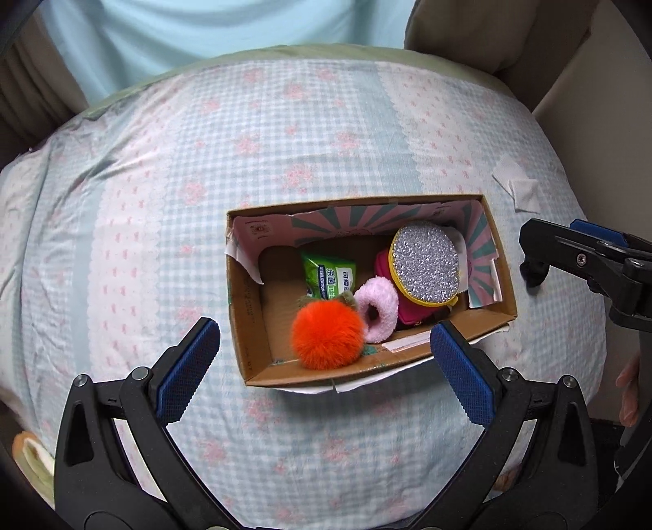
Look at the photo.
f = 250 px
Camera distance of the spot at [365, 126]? ~0.413 meters
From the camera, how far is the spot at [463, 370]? ~0.078 meters
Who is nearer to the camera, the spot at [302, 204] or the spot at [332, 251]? the spot at [302, 204]
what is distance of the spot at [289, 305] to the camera ~0.313 meters
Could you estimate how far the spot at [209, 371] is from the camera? ~0.282 meters
